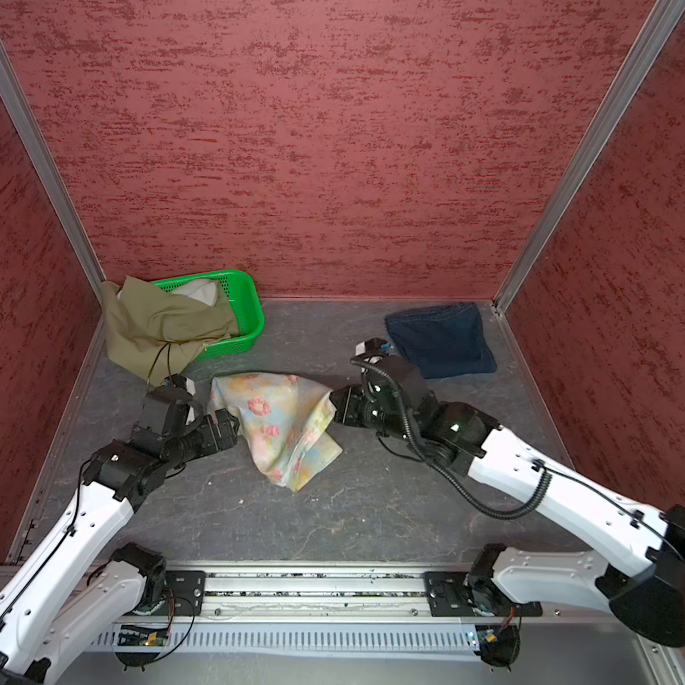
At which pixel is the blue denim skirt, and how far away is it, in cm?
(434, 341), 112.5 cm
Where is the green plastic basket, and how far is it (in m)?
(244, 295), 1.186 m
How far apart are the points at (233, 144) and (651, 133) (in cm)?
81.2
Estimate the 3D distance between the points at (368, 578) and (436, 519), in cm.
18.6
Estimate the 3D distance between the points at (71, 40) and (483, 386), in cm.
116.5
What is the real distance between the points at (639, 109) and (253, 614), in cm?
120.2
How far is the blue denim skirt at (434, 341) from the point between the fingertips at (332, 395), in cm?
49.8
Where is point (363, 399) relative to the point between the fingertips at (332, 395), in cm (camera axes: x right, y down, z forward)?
3.8, -0.8, -10.2
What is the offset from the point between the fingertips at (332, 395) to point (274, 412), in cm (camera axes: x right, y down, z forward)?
-11.1, 5.8, 14.2
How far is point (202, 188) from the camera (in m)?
0.986
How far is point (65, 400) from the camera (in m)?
1.058
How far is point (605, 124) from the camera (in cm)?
86.5
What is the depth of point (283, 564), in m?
0.804
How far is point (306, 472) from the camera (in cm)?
89.2
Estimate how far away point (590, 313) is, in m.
0.927
